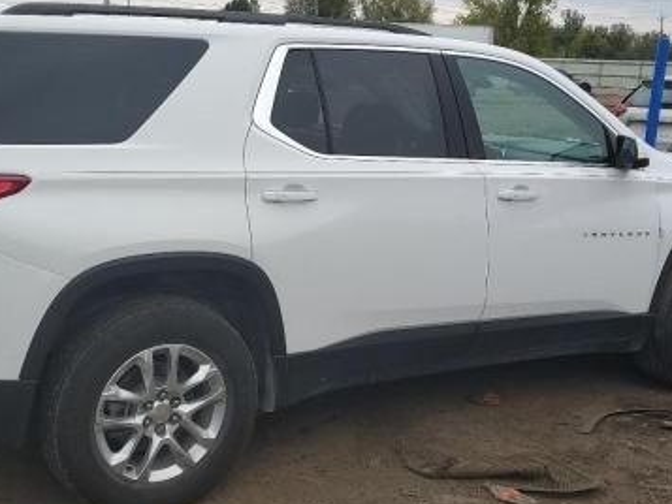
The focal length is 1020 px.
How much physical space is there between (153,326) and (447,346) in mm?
1456

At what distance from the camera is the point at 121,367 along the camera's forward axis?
3.52m

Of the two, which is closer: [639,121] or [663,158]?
[663,158]

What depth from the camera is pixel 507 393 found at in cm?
535

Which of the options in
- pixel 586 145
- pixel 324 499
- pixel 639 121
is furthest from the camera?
pixel 639 121

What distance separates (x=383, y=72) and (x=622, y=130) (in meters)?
1.41

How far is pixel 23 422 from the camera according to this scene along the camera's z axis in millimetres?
3396

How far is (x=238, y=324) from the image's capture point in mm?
3946

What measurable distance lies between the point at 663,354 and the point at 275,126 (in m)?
2.61

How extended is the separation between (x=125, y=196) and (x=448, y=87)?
66.1 inches

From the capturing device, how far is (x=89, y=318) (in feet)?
11.6

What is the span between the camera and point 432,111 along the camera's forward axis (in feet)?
14.5

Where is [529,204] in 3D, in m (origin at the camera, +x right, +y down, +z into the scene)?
(0.87, -0.21, 4.61)

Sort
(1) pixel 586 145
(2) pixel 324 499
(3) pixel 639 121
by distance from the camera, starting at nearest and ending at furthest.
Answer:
(2) pixel 324 499 < (1) pixel 586 145 < (3) pixel 639 121

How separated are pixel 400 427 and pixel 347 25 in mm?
1860

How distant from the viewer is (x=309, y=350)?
158 inches

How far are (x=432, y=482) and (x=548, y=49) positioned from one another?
68.5 meters

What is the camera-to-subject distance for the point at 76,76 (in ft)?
11.6

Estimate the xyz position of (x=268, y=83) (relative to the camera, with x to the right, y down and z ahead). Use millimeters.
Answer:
(-261, -646, 3904)

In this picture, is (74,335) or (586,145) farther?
(586,145)

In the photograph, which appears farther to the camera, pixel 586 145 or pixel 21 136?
pixel 586 145

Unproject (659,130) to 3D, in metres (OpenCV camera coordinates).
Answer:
(3.95, -1.48, 12.67)

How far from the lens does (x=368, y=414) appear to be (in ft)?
16.2
